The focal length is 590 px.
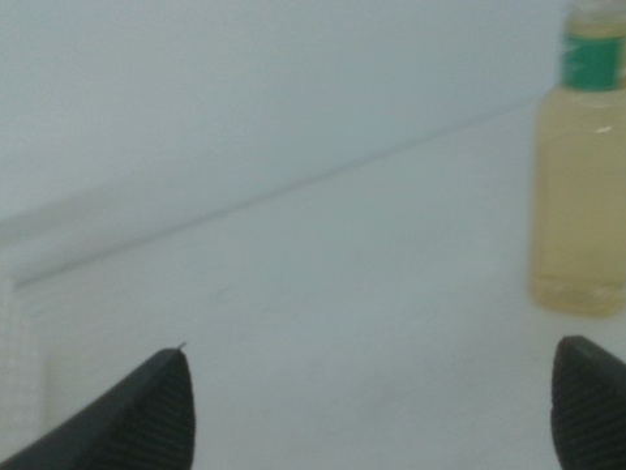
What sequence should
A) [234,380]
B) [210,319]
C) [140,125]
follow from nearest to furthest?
[234,380]
[210,319]
[140,125]

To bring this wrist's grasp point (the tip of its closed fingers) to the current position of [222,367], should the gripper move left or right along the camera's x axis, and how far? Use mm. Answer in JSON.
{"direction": "left", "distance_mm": 75}

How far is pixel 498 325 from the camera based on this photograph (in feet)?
1.25

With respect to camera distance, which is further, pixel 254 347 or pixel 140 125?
pixel 140 125

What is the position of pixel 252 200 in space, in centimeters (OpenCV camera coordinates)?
(-5.9, -3.4, 58.1)

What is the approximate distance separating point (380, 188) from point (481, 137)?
126 mm

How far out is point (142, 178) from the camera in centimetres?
53.8

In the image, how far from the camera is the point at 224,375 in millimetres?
402

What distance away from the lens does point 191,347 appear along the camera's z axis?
0.43m

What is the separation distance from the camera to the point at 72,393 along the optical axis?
426 mm

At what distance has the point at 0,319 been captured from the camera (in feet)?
1.29

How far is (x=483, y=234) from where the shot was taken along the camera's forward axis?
461mm

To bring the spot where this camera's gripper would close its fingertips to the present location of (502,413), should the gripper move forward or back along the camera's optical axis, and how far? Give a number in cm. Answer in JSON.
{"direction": "forward", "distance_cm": 20.8}

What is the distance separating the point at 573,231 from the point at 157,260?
35.8 centimetres

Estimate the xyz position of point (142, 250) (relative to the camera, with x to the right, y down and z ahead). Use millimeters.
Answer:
(-157, 14, 562)

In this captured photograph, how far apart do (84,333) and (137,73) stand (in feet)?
0.69

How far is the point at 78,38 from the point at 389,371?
0.34 m

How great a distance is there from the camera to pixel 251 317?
44.4 centimetres

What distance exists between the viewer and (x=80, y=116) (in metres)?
0.50

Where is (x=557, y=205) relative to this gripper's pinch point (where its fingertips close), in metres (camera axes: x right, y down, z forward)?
(0.126, -0.046, 0.210)

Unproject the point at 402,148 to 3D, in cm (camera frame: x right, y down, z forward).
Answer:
(9.2, -8.9, 60.2)

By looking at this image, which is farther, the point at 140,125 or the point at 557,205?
the point at 140,125

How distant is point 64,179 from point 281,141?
18.8 centimetres

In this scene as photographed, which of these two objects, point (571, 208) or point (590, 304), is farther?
point (590, 304)

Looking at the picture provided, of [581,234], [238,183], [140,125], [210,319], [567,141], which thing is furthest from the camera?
[238,183]

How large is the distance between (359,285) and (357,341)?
0.06 metres

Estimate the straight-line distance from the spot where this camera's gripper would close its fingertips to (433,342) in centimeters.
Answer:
27.4
